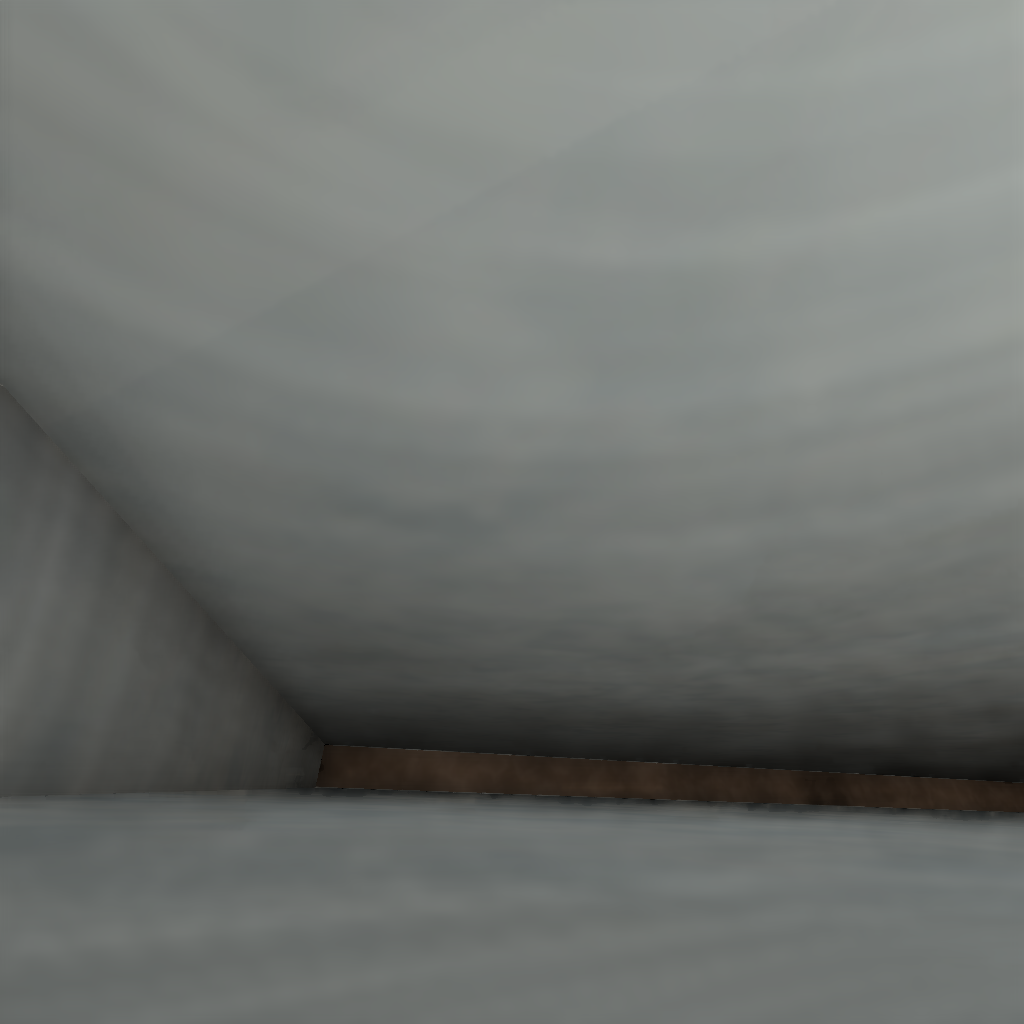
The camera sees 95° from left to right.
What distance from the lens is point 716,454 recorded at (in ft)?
0.48

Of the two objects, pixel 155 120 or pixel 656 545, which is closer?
pixel 155 120

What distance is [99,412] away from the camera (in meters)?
0.14

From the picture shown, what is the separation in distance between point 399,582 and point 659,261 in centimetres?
19.7

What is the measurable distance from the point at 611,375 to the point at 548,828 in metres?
0.11

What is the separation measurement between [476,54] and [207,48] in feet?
0.13

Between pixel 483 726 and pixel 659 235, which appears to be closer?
pixel 659 235

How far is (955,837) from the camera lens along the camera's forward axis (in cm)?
12.6

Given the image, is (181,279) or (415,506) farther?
(415,506)

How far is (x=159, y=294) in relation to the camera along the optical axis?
10.4 centimetres

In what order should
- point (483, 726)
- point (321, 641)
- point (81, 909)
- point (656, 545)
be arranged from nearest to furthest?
point (81, 909) < point (656, 545) < point (321, 641) < point (483, 726)

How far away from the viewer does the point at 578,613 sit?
0.916 feet

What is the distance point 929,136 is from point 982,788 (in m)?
2.60

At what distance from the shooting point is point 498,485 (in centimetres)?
16.5

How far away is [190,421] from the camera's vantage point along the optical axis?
0.14m

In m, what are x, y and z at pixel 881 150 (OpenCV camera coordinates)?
(0.061, -0.060, 0.077)

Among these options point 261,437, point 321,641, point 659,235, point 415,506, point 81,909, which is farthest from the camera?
point 321,641

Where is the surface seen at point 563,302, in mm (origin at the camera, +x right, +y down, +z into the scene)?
(11, -46, 103)

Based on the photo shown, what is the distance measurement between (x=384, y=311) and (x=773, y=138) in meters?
0.08

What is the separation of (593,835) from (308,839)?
5.4cm

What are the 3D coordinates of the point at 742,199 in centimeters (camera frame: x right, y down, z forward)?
(4.2, -5.7, 8.4)

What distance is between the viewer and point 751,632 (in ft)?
0.98

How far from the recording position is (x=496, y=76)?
71mm
